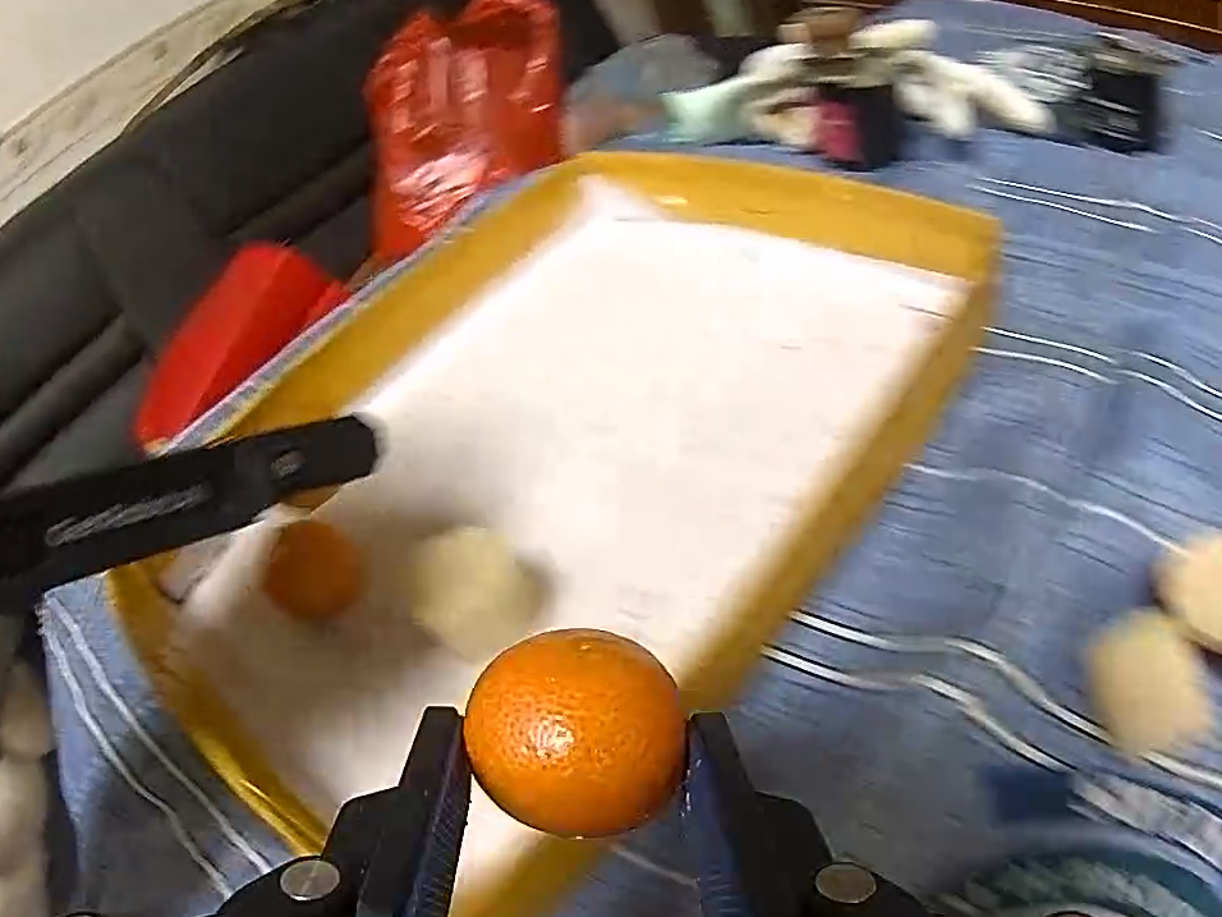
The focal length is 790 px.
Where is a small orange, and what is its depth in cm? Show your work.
Position in the image: (317, 564)
Edge pixels: (293, 615), (336, 528)
Size in pixels = sqrt((336 - 293)^2 + (615 - 528)^2) = 97 px
Real size ≈ 3.5 cm
Distance = focal length * real size / size in pixels = 790 * 3.5 / 97 = 28.5 cm
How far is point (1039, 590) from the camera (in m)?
0.197
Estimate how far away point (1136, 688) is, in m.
0.151
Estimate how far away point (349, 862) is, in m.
0.084
